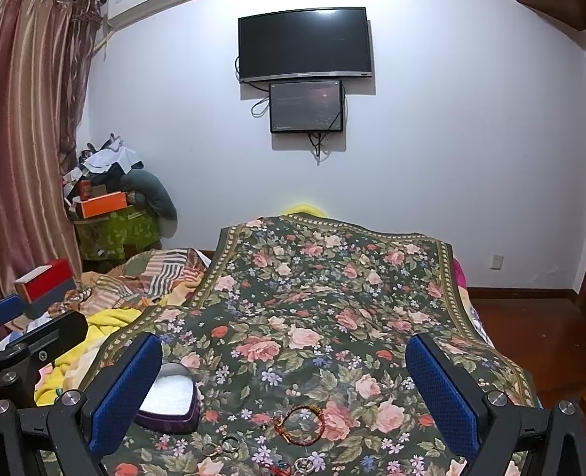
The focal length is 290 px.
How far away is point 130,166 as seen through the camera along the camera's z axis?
1562 mm

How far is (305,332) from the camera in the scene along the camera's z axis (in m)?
0.450

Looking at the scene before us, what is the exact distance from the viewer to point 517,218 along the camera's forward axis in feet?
4.701

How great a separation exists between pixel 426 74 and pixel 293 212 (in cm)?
114.5

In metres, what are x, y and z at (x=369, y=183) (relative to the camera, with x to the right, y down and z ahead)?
(0.431, -0.307, 1.585)

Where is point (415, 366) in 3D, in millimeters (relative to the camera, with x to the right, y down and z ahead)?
(50, 51, 102)

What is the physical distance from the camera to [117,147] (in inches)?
60.50

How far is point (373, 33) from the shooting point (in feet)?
4.273

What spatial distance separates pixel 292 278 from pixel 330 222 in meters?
0.315

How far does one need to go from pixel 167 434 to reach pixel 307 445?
16.9cm

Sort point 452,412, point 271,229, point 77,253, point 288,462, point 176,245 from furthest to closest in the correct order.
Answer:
point 176,245, point 77,253, point 271,229, point 288,462, point 452,412

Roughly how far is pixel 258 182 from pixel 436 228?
1093 millimetres

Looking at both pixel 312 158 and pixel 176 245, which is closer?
pixel 312 158

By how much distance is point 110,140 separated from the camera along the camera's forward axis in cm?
159.2

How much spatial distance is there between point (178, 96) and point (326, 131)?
993 millimetres

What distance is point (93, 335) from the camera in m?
0.500

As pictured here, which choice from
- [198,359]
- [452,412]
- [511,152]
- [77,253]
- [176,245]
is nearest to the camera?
[452,412]

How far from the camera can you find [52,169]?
1.409 meters

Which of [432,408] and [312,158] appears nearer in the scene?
[432,408]

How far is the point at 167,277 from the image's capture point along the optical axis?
1.133 meters

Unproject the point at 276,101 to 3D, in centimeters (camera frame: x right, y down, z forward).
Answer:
(-8.2, -74.8, 147.0)

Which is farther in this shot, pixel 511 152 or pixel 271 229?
pixel 511 152

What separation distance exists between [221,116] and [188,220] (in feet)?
2.369
